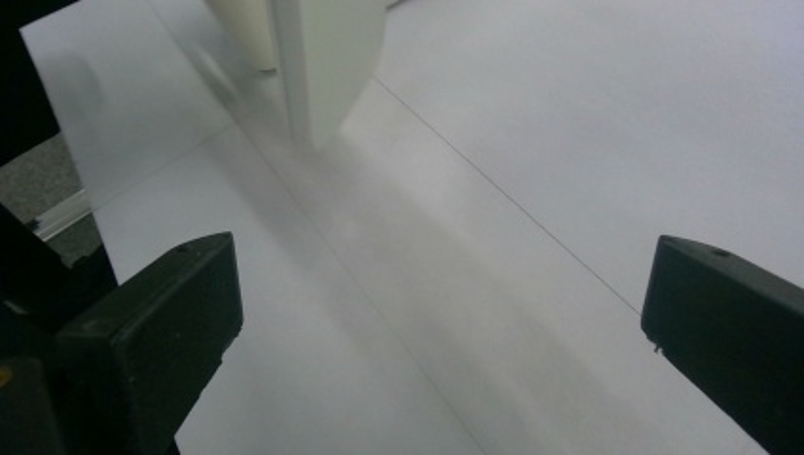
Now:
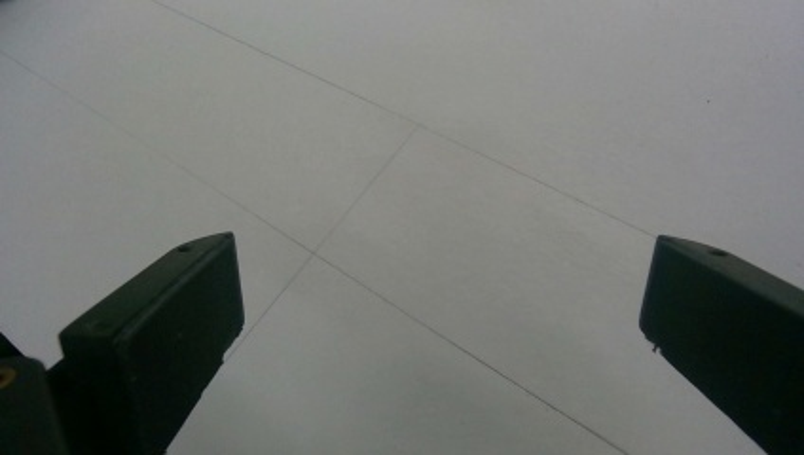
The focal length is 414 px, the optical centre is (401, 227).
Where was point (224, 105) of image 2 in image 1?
[484, 290]
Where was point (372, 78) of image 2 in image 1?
hidden
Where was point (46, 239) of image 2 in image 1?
[268, 419]
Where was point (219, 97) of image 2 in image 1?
[477, 275]
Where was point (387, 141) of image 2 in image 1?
[713, 434]
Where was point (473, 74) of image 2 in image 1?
out of view
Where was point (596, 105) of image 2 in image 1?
out of view
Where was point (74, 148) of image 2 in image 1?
[308, 297]
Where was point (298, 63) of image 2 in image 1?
[583, 252]
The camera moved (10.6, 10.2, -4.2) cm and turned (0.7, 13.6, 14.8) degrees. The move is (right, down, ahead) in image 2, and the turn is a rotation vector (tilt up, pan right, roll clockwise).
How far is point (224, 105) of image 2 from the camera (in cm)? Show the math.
Match in image 1: (484, 290)
Lens distortion: small
Corrected for the turn = (484, 290) rotated by (-0.7, -13.6, -14.8) degrees = (399, 283)
Disparity in y = 283 - 105 = 178 px
Pixels from centre = 283 - 227 = 56 px
Depth = (focal length * move down - pixels from centre * move ahead) / disparity = (414 * 10.2 - 56 * (-4.2)) / 178 = (4222.8 - (-235.2)) / 178 = 4458 / 178 = 25.0 cm
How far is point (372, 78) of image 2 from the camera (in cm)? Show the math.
Match in image 1: hidden, so can't triangulate
Depth ≈ 25.0 cm
